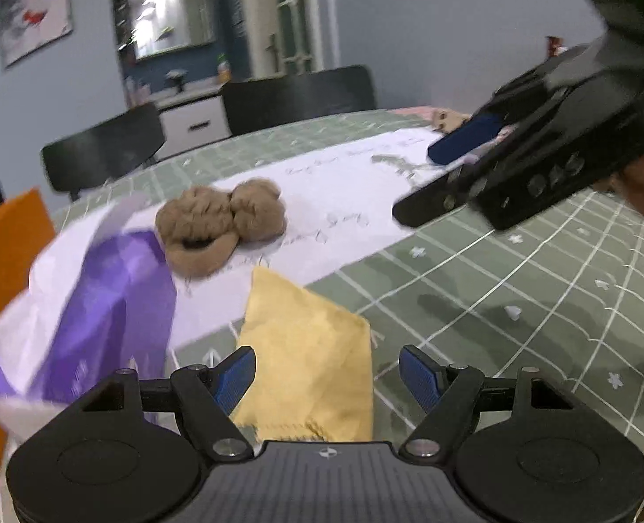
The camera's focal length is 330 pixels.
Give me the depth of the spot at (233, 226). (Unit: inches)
12 inches.
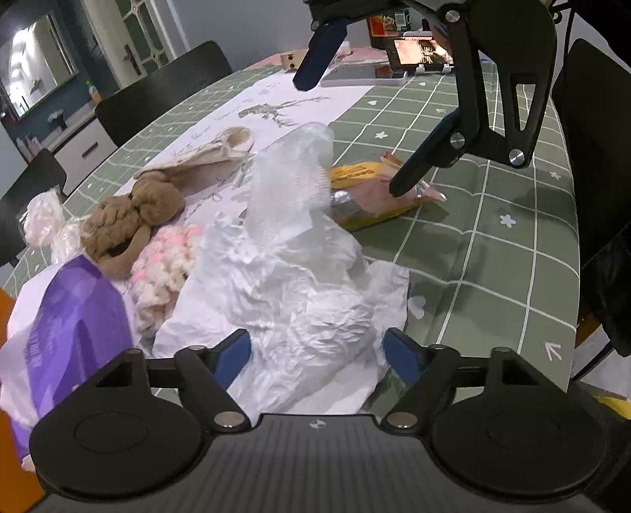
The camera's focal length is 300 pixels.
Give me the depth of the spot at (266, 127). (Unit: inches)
15 inches.
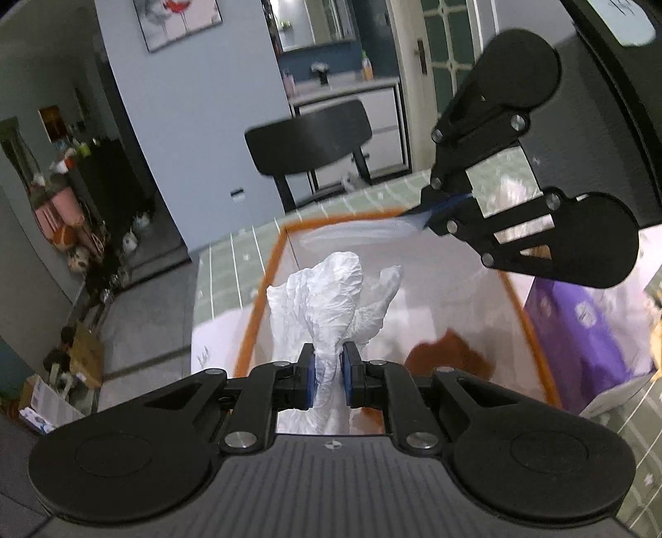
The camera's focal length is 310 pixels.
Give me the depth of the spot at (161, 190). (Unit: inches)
63 inches.
